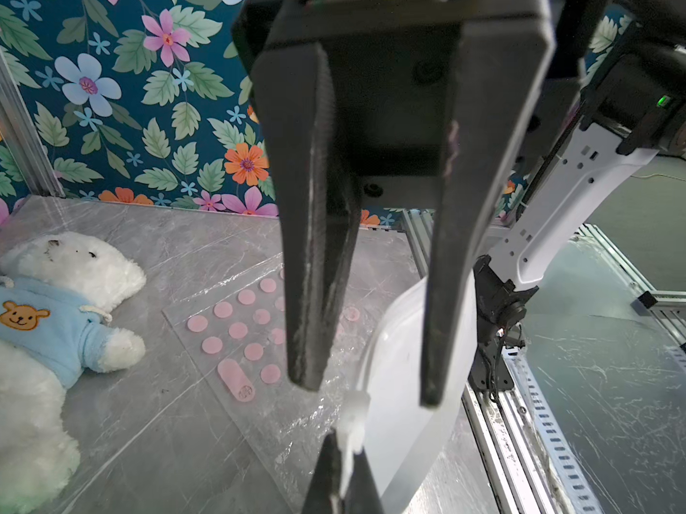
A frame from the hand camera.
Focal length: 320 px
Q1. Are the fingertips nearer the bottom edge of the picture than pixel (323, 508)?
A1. No.

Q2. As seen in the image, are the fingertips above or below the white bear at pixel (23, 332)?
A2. In the image, the fingertips are below the white bear at pixel (23, 332).

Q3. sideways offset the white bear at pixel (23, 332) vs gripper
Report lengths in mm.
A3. The lateral move that lines the hand up with the white bear at pixel (23, 332) is 332 mm to the left.

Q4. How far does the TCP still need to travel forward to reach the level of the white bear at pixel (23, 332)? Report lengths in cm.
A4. Looking down the gripper's axis, the fingertips are behind the white bear at pixel (23, 332) by 20 cm.

